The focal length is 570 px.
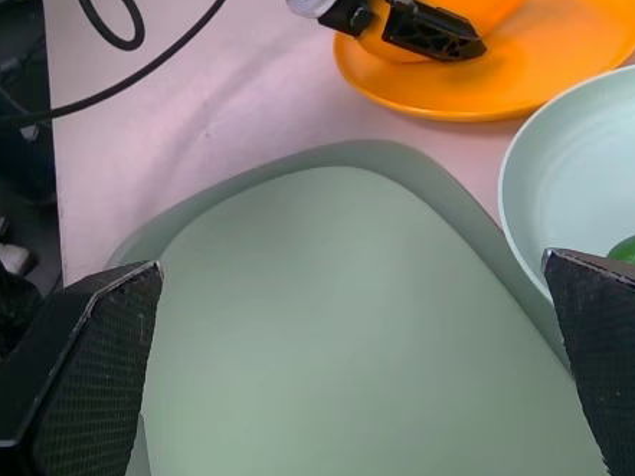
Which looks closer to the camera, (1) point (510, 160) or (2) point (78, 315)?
(2) point (78, 315)

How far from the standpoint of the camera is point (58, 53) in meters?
0.482

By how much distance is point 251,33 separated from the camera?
428mm

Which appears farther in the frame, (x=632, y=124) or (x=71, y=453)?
(x=632, y=124)

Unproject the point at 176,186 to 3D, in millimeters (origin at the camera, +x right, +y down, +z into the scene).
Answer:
(-85, -31, 341)

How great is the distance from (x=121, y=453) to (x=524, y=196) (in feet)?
0.739

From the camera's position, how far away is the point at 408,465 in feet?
0.693

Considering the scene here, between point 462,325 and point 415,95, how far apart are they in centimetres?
15.6

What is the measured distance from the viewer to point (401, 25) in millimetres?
309

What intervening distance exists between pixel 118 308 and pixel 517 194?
21.7 centimetres

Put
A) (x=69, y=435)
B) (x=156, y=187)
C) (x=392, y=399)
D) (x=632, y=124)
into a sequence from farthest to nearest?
(x=156, y=187) → (x=632, y=124) → (x=392, y=399) → (x=69, y=435)

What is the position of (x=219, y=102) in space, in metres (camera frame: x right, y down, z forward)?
(-0.067, -0.092, 0.385)

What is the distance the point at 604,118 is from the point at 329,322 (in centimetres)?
17.0

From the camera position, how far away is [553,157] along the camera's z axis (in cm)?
27.5

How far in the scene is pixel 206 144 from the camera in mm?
360

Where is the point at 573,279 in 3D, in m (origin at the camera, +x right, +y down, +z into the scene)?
(0.042, 0.007, 0.093)

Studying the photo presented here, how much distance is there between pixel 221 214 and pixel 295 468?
142 mm

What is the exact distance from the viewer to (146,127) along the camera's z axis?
386 millimetres

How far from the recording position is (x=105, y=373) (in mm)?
74

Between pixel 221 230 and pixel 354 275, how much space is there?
3.13 inches

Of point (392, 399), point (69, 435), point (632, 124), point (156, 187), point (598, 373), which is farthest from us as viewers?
point (156, 187)

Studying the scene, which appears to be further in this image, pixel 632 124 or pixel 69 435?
pixel 632 124

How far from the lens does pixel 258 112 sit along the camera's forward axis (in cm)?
36.7
